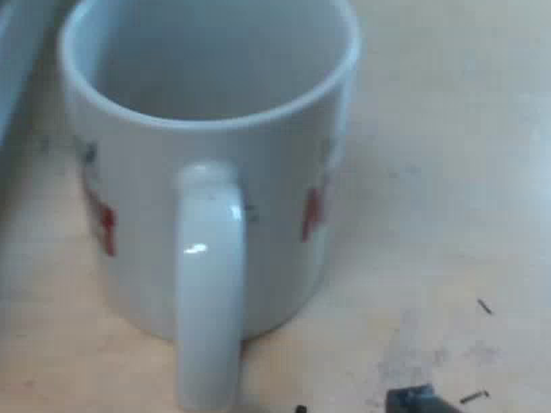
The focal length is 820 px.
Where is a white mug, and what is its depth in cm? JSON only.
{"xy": [208, 65], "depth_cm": 27.0}
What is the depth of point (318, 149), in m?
0.22
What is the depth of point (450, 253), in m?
0.30
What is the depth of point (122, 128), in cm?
21.0
